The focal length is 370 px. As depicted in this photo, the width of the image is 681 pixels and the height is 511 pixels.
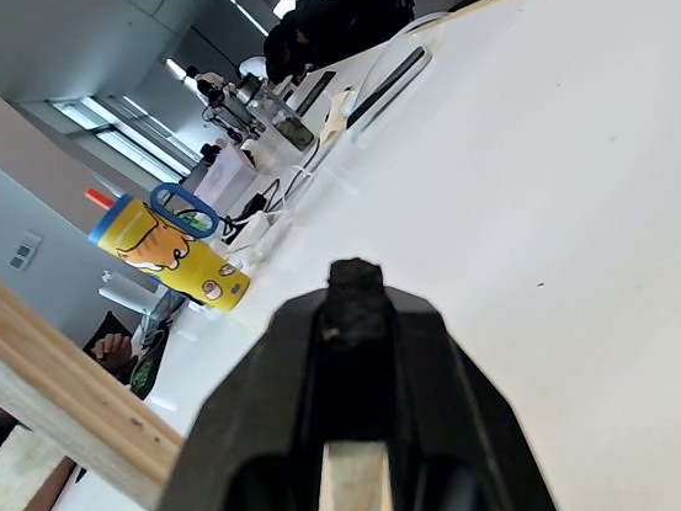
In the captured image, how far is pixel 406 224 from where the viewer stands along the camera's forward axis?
31.4 centimetres

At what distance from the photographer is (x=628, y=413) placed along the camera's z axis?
0.394 ft

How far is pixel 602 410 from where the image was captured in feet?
0.414

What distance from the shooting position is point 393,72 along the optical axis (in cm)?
61.5

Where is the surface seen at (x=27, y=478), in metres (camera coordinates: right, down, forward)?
(-0.151, 0.108, 0.172)

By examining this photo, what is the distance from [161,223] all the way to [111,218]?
0.059m

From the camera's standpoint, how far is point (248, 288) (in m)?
0.564

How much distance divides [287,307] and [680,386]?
0.128 meters

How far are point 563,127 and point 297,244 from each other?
0.345 meters

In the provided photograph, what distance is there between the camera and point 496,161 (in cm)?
27.2

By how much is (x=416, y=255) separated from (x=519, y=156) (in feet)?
0.304

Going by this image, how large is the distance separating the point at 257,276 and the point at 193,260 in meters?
0.093

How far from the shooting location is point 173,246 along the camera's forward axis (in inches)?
20.71

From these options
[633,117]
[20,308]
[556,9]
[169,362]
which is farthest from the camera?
[169,362]

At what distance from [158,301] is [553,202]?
50.94 inches

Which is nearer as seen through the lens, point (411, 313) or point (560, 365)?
point (411, 313)

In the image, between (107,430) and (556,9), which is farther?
(556,9)

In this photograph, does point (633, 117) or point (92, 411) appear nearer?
point (92, 411)

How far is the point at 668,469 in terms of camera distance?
0.104m

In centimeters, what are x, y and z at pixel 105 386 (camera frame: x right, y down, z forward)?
(-10.6, 5.9, 16.6)

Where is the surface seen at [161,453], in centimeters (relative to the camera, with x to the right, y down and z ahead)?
(-8.4, 9.3, 16.9)

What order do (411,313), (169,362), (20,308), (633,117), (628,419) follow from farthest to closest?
1. (169,362)
2. (633,117)
3. (20,308)
4. (628,419)
5. (411,313)

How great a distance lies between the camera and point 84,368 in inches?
6.41
